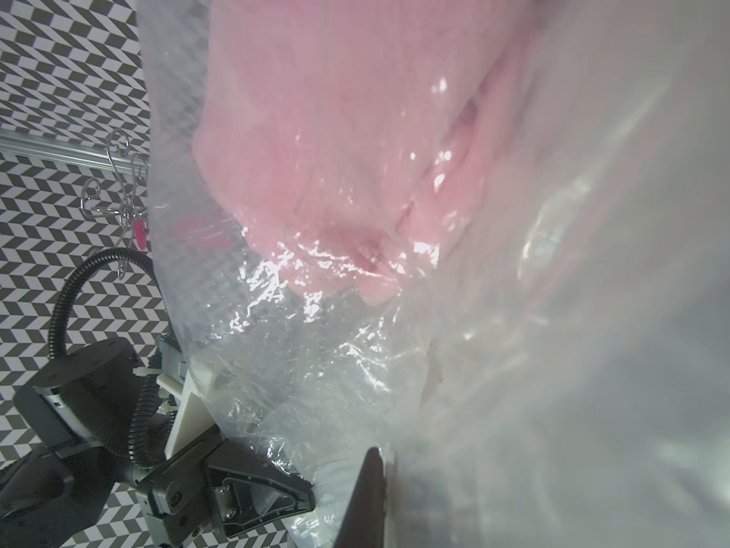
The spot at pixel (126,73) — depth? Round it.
20 inches
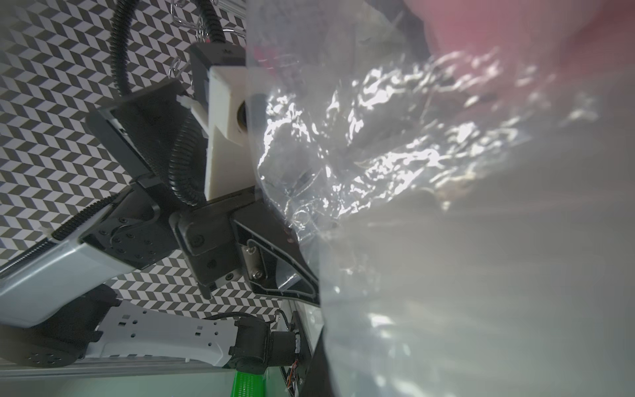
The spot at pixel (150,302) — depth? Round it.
28 inches
